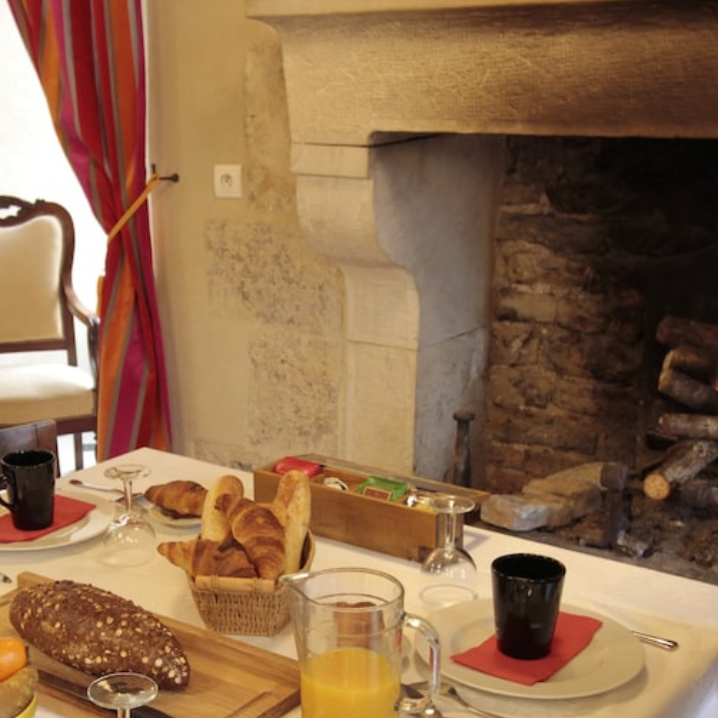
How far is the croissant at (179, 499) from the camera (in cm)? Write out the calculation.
Opposite edges: (144, 497), (206, 497)
True size ≈ 9.1 cm
Apparent size = 206 - 144 = 62 px
Focal length ≈ 1300 px
Distance from the camera = focal length · true size / apparent size = 1300 · 9.1 / 62 = 190.8 cm
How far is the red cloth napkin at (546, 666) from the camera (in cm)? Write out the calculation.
Opposite edges: (469, 668), (602, 621)
True size ≈ 15.3 cm
Apparent size = √((602 - 469)² + (668 - 621)²) = 141 px
Distance from the camera = focal length · true size / apparent size = 1300 · 15.3 / 141 = 141.1 cm
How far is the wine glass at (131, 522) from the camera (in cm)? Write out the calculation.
Opposite edges: (131, 464), (126, 566)
True size ≈ 14.3 cm
Apparent size = √((131 - 126)² + (566 - 464)²) = 102 px
Distance from the camera = focal length · true size / apparent size = 1300 · 14.3 / 102 = 182.3 cm
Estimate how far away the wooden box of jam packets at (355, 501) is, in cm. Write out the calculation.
Opposite edges: (252, 471), (476, 519)
True size ≈ 31.1 cm
Apparent size = √((476 - 252)² + (519 - 471)²) = 229 px
Distance from the camera = focal length · true size / apparent size = 1300 · 31.1 / 229 = 176.6 cm
